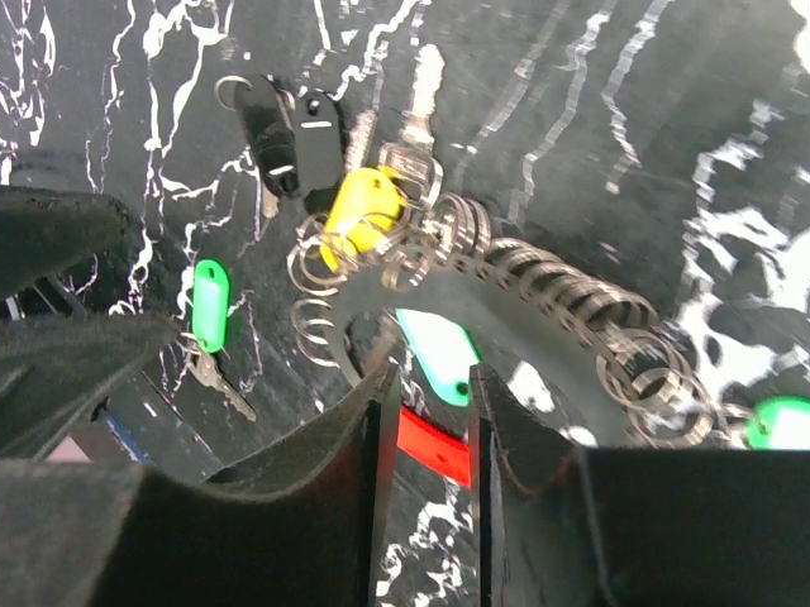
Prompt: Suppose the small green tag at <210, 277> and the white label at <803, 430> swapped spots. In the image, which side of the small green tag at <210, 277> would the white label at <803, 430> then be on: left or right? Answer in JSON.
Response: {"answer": "left"}

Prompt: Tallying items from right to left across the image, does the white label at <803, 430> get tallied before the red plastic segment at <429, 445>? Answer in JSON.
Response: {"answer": "yes"}

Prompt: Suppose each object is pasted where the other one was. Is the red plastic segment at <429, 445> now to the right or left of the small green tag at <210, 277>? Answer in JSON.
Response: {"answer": "left"}

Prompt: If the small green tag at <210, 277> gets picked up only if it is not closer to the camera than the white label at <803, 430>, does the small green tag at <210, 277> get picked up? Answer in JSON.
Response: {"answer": "yes"}

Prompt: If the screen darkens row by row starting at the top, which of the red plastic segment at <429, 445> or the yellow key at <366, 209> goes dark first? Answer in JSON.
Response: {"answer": "the yellow key"}

